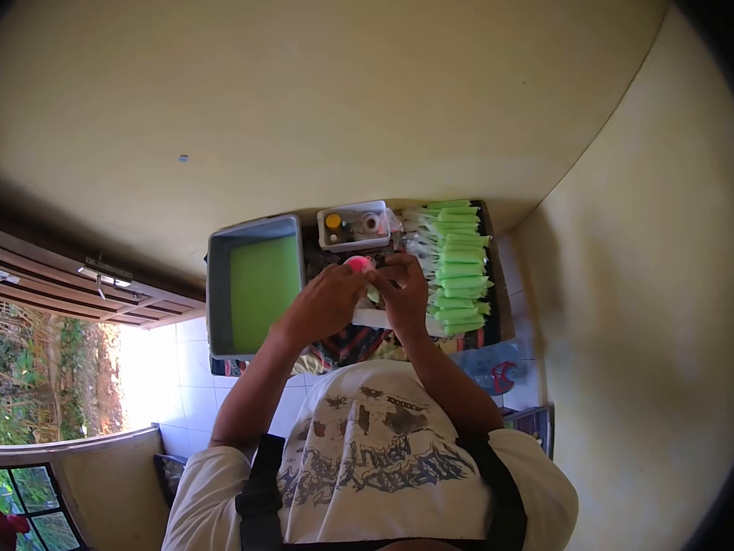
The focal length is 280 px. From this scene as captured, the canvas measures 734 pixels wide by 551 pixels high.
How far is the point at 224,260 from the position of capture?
815 millimetres

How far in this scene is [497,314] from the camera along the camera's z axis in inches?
30.99

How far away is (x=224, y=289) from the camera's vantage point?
81.3 cm

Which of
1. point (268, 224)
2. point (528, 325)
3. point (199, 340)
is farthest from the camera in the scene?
point (199, 340)

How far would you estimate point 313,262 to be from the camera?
873 millimetres

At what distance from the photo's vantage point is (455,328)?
29.99 inches

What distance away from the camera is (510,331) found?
30.52 inches

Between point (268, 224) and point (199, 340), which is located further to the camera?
point (199, 340)

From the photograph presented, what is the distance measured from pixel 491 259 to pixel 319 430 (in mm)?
721

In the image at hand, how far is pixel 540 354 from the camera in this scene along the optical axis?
3.386ft

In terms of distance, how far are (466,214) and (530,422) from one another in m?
0.967

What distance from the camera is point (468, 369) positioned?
1.177 meters

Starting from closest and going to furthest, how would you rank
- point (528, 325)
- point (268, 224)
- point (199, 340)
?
1. point (268, 224)
2. point (528, 325)
3. point (199, 340)

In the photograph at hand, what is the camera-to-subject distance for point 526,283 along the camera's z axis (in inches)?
43.57

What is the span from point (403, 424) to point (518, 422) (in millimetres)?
995

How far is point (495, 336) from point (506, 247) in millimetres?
613

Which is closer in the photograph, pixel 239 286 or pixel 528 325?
pixel 239 286

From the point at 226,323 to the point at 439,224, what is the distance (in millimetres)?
709

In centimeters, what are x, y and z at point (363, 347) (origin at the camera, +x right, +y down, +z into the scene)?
(-0.9, 20.5, 79.2)

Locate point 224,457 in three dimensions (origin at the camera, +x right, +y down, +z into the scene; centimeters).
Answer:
(-18.0, 23.8, 27.6)

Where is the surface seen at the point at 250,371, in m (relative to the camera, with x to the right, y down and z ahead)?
(-0.157, 0.132, 0.346)

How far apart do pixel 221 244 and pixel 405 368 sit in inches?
25.89
